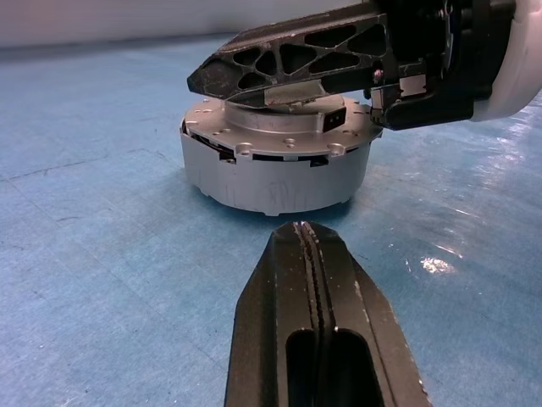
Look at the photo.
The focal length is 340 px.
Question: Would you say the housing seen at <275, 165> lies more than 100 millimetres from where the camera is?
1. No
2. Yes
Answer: 2

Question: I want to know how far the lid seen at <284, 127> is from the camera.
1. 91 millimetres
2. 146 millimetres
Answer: 2

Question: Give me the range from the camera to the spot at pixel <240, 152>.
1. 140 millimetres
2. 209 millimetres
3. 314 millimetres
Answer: 1

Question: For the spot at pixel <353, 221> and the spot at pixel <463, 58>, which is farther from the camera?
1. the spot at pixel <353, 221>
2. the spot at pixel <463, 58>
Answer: 1

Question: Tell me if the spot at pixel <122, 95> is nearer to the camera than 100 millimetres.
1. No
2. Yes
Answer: 1

